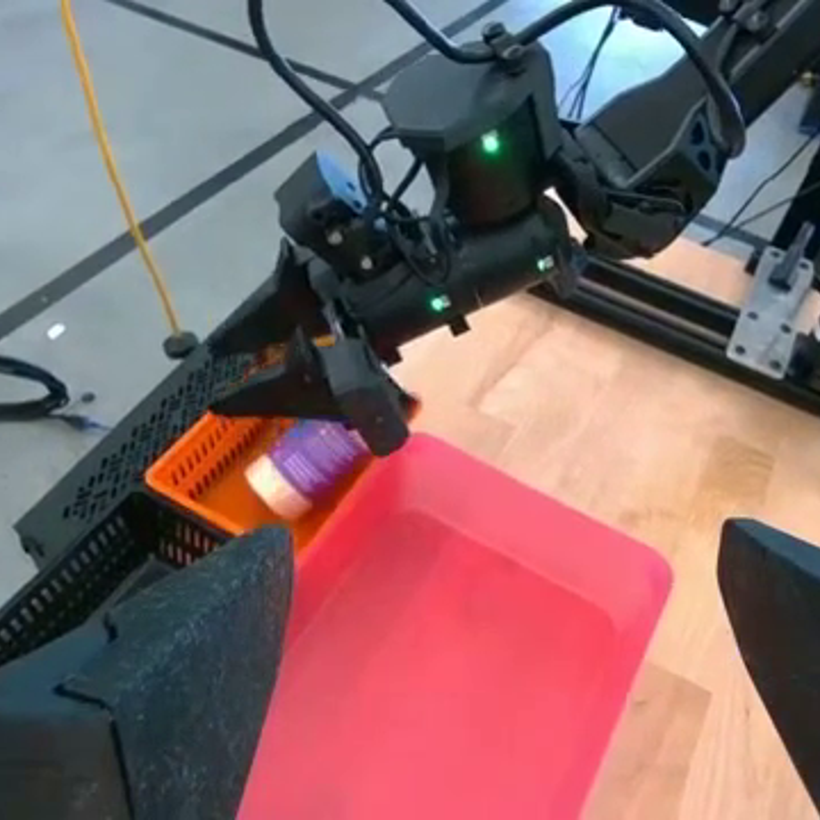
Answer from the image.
Query: Seen from the wrist camera, should the robot steer its gripper right or left to approach the purple jar at 304,465?
Result: left
Query: Would nudging the purple jar at 304,465 a little to the left in the camera's view make the gap between the purple jar at 304,465 and the gripper smaller or larger?
Result: larger
